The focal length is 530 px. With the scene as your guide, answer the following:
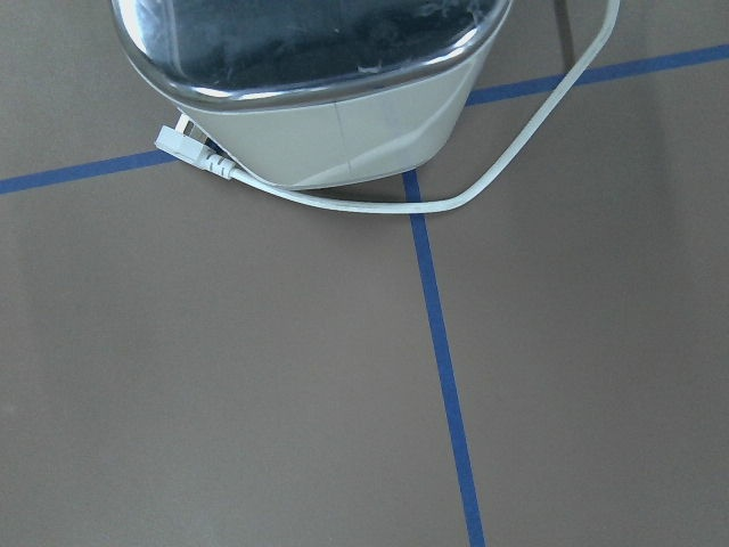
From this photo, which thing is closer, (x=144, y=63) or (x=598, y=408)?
(x=144, y=63)

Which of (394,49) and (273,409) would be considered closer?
(394,49)

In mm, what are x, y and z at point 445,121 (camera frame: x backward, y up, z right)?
(-271, 79, 42)

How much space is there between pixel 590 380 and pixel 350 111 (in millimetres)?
258

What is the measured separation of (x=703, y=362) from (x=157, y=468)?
1.248 ft

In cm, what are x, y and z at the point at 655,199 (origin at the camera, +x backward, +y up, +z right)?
(-36.2, 5.2, 19.9)

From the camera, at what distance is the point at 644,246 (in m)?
0.361

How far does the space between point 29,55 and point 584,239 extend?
16.32 inches

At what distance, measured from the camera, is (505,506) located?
35.8cm

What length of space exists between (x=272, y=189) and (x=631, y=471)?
1.010ft

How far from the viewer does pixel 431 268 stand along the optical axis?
0.365 m

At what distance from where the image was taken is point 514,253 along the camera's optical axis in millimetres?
363

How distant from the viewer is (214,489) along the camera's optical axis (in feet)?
1.195

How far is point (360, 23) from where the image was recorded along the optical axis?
0.185m

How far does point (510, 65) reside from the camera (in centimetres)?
36.7

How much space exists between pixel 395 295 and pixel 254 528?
0.187 meters

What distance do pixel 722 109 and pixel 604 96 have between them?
82mm

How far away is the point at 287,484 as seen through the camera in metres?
0.363

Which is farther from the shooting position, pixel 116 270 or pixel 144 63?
pixel 116 270

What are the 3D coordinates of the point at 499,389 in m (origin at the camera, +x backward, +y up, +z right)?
(-0.361, -0.077, 0.092)

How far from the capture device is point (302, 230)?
0.368m
